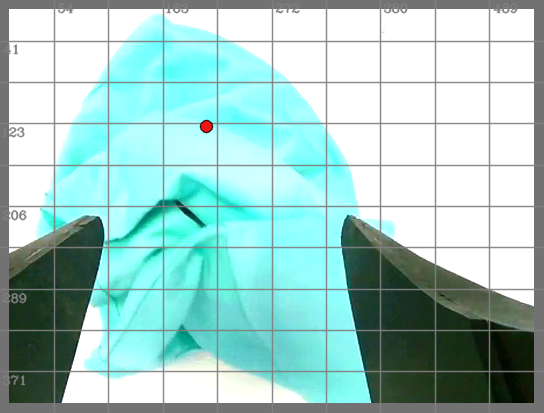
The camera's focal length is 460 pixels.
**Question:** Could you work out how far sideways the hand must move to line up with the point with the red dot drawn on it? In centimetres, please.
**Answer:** 1.7 cm left to line up with the point with the red dot drawn on it.

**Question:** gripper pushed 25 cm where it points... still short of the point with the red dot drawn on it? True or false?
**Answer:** False.

